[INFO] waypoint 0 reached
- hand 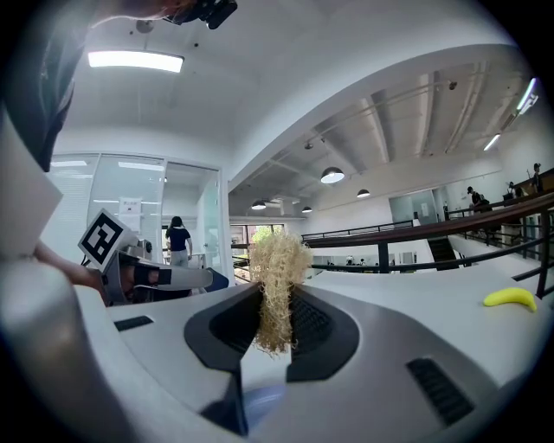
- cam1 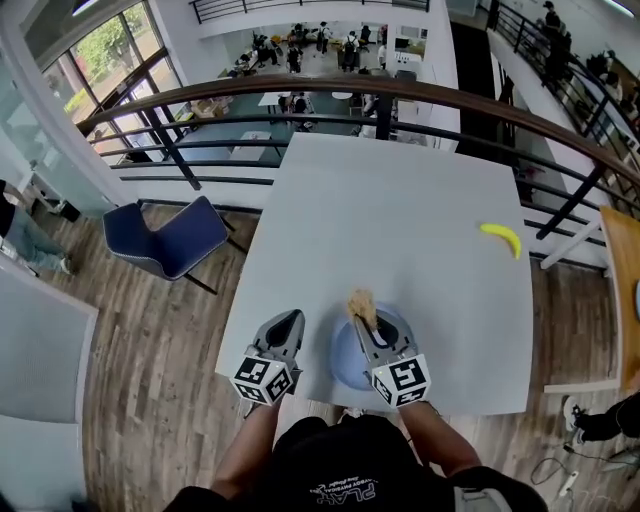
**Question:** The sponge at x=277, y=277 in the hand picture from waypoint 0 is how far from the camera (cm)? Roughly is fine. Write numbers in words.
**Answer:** ten centimetres

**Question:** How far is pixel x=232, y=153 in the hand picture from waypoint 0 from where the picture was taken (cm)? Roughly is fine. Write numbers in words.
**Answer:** two hundred thirty-five centimetres

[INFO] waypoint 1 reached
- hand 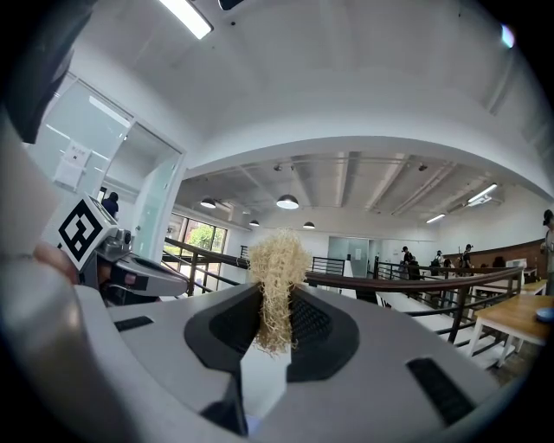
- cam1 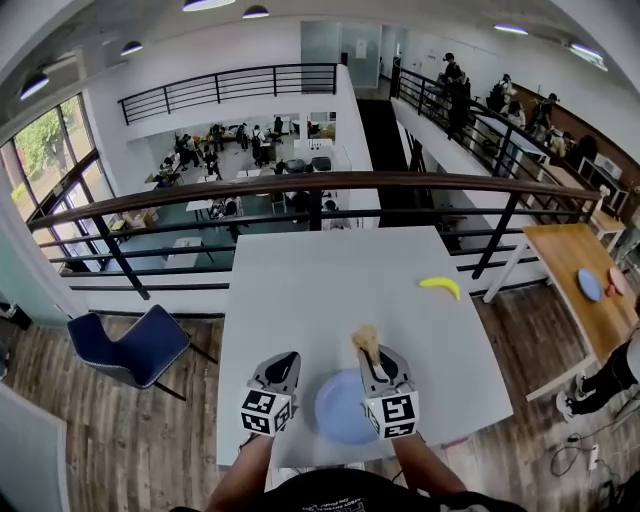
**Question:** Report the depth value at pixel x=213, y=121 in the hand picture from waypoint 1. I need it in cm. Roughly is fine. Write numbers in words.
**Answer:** two hundred fifteen centimetres

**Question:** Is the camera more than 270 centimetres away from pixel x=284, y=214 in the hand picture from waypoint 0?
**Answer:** yes

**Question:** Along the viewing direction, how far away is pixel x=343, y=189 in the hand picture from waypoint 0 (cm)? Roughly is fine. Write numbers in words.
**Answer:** five hundred eighty-five centimetres

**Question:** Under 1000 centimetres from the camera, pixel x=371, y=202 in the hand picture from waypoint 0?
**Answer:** yes

